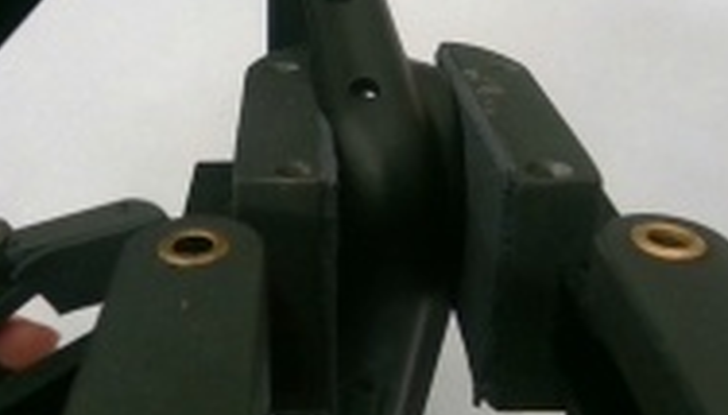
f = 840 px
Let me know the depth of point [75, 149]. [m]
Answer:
0.40 m
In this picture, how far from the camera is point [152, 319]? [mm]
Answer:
62 mm
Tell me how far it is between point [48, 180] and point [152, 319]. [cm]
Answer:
36 cm
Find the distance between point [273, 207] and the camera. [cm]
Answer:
7 cm
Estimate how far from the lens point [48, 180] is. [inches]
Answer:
16 in
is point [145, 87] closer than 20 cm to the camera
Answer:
nope
